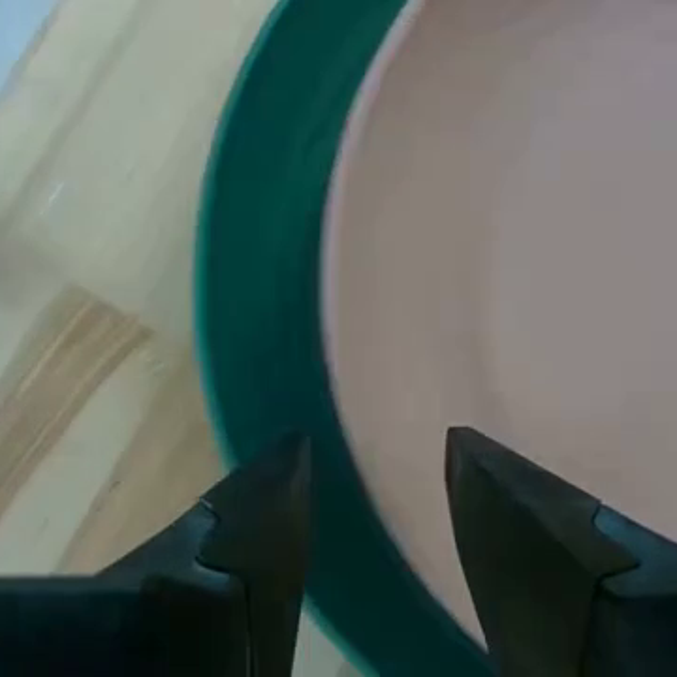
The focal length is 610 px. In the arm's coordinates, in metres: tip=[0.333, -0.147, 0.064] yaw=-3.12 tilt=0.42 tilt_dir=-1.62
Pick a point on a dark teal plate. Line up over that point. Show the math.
Dark teal plate: pixel (377, 610)
Where the gripper would land: (362, 434)
Gap right in the picture ≈ 0.003 m
Gap up in the picture ≈ -0.041 m
Picture right, in the arm's axes = (cos(yaw), sin(yaw)) = (cos(-3.12), sin(-3.12)) = (-1.000, -0.022)
Picture up, in the arm's axes = (-sin(yaw), cos(yaw)) = (0.022, -1.000)
Move = gap right × picture right + gap up × picture up = 0.003 × (-1.000, -0.022) + (-0.041) × (0.022, -1.000) = (-0.004, 0.041) m
Target = tip + move = (0.333, -0.147) + (-0.004, 0.041) = (0.329, -0.106) m
Length of the move = √((-0.004)² + 0.041²) = 0.041 m
Already lined up (within 0.02 m)? 0.041 ≥ 0.02, so no
